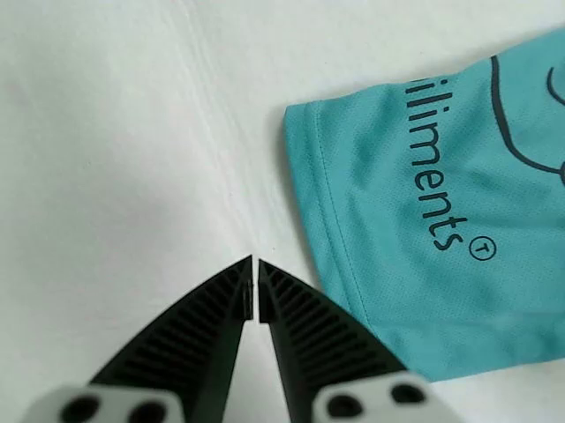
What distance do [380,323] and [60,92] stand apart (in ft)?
0.730

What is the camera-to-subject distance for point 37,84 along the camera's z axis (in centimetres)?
23.4

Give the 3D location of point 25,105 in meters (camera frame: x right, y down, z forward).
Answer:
(-0.153, -0.064, 0.238)

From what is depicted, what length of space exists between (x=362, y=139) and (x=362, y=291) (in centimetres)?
7.8

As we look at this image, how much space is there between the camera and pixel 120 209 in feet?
0.789

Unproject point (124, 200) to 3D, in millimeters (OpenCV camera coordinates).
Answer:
(-94, -7, 239)

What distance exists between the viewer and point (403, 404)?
75 millimetres

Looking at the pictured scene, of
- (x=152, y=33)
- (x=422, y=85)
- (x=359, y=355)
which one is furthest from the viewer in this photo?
(x=152, y=33)

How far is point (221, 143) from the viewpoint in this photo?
222mm

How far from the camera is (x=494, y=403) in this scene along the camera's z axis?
0.213m

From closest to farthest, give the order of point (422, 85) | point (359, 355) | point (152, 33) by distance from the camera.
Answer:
point (359, 355) → point (422, 85) → point (152, 33)

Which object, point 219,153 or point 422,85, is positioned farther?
point 219,153

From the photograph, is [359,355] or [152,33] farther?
[152,33]

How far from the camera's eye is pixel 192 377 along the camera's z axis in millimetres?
83

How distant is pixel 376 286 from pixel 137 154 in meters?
0.154

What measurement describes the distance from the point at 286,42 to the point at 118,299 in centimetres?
18.1

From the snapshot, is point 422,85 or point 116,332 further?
point 116,332

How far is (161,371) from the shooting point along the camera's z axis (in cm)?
8.4

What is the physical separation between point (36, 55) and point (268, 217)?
0.164 meters

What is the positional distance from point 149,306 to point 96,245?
5.0 centimetres

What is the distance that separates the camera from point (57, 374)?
0.262 m

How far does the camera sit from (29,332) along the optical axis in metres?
0.263

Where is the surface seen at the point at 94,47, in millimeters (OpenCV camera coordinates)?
(-105, -92, 224)
